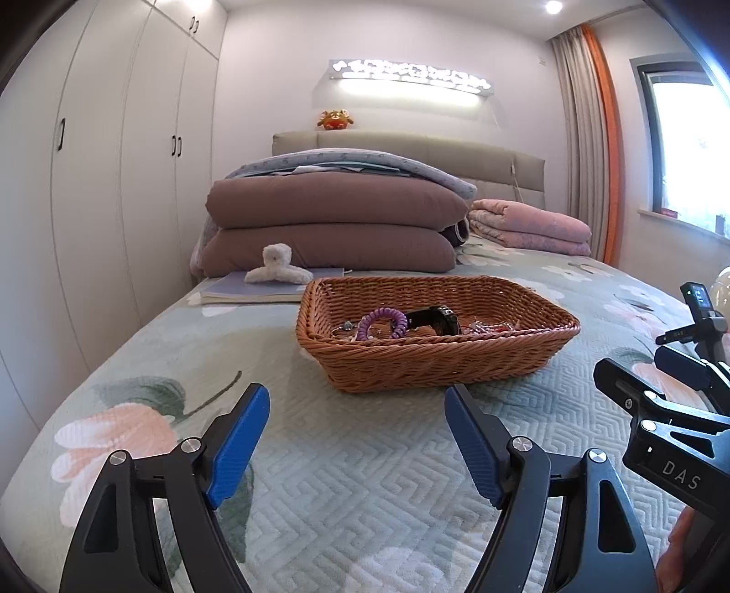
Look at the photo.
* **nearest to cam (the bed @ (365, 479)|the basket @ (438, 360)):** The bed.
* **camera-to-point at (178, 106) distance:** 104.4 cm.
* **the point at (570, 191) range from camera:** 170.7 cm.
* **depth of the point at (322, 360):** 21.3 cm.
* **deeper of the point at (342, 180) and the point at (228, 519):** The point at (342, 180).
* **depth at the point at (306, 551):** 11.1 cm.
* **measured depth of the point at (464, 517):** 12.9 cm.
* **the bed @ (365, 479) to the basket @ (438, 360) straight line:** 10.8 cm.
